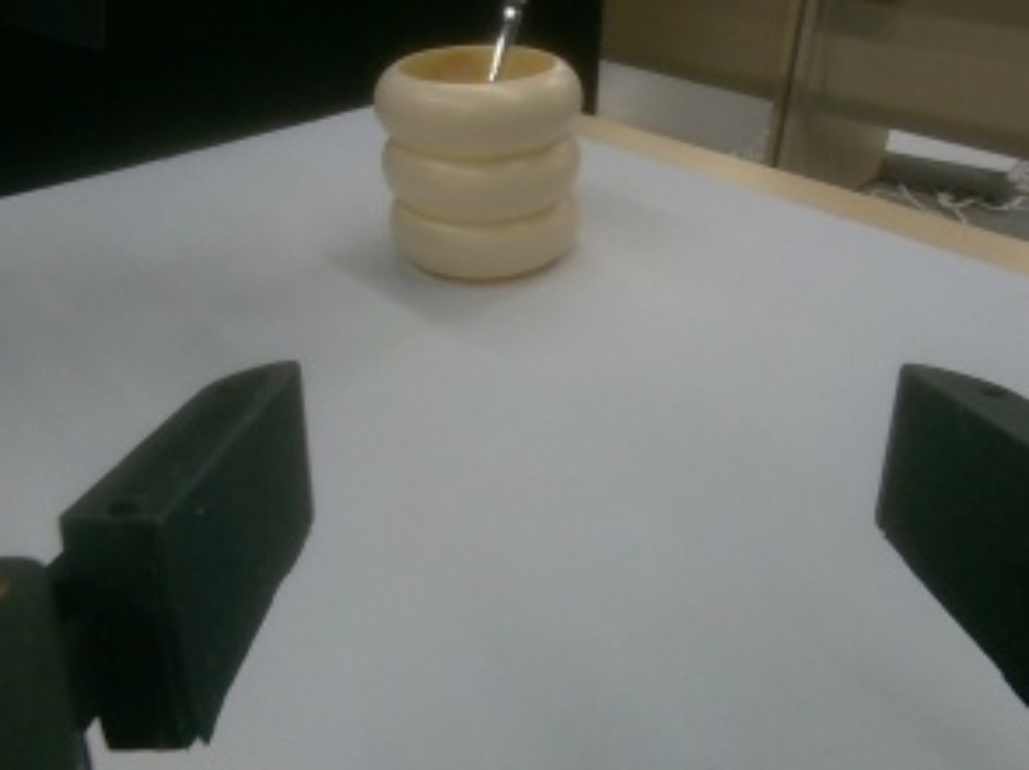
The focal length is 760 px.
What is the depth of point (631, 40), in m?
1.971
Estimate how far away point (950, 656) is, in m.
0.213
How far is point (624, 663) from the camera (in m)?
0.213
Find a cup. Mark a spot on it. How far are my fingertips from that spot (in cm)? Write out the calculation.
Where the fingertips would meet: at (584, 393), depth ~ 11.2 cm
Cup: at (481, 162), depth ~ 35.8 cm
Ahead = object depth - fingertip depth = 35.8 - 11.2 = 24.6 cm
Right of the fingertips ~ -2.9 cm
Down from the fingertips ~ -9.4 cm
Total distance = sqrt(ahead**2 + right**2 + down**2) = sqrt(24.6**2 + (-2.9)**2 + (-9.4)**2) = 26.5 cm
